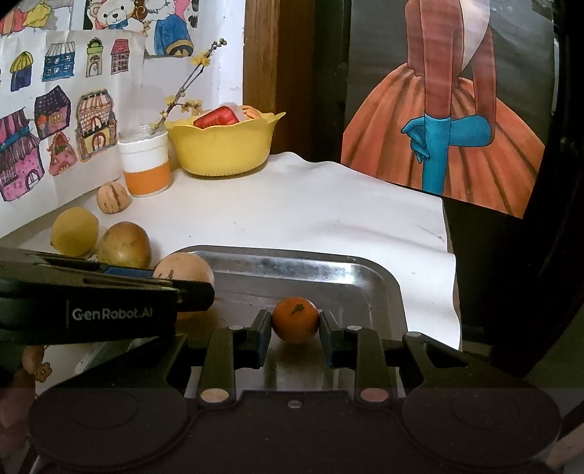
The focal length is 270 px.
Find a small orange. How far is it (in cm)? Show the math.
Pixel: (295, 316)
Endpoints: (295, 297), (295, 343)
Span in pixels = 343 - 297 = 46 px
Real span ≈ 2.5 cm
Depth = focal length * real span / span in pixels = 270 * 2.5 / 46 = 14.7 cm
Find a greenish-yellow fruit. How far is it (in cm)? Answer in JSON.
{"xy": [76, 228], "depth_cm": 21.8}
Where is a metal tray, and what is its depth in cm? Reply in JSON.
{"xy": [361, 293], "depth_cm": 20.7}
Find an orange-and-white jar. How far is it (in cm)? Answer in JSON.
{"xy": [142, 148], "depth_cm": 33.0}
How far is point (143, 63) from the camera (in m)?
0.323
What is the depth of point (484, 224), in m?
0.662
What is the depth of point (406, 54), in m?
0.509
